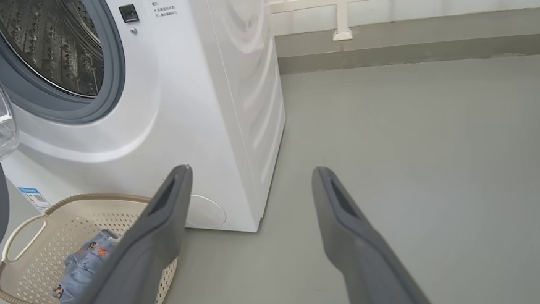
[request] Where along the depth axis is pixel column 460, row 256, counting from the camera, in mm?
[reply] 547 mm
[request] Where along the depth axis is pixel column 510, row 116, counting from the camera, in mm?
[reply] 789 mm
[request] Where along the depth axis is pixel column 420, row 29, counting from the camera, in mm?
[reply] 1130 mm
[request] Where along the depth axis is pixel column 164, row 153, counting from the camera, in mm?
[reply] 510 mm
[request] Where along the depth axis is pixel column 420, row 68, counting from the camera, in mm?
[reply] 1046 mm
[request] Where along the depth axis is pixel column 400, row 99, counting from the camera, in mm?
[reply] 925 mm
